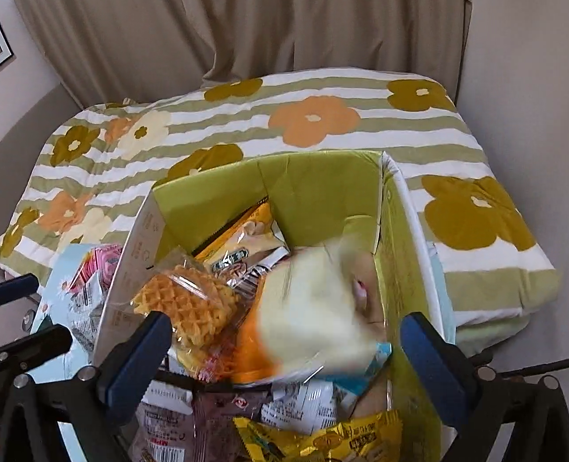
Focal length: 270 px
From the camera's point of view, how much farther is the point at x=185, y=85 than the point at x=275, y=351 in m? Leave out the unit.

1.104

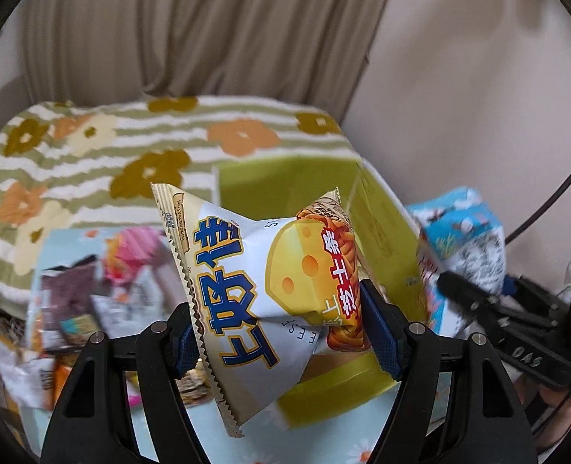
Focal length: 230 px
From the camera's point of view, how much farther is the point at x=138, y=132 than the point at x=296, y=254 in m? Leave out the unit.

0.694

